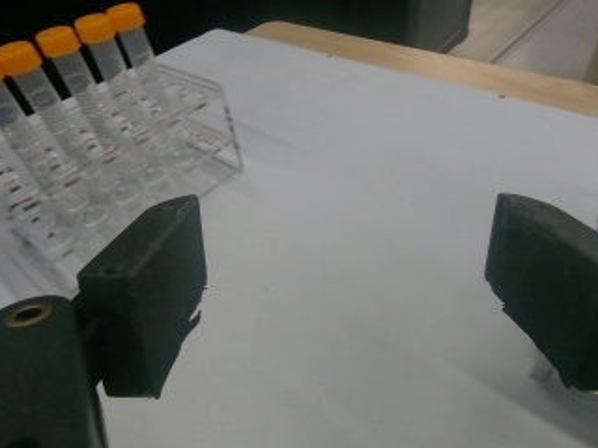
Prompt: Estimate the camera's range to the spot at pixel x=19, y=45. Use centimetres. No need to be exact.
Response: 24 centimetres

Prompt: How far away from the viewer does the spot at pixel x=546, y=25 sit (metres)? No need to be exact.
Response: 2.05 metres

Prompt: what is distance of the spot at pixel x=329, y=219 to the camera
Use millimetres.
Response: 281 millimetres

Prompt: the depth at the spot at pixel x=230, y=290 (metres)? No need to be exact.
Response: 0.25 metres

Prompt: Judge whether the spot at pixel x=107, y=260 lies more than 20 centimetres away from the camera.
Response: No

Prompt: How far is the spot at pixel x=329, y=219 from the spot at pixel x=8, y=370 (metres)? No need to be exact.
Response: 0.23 metres

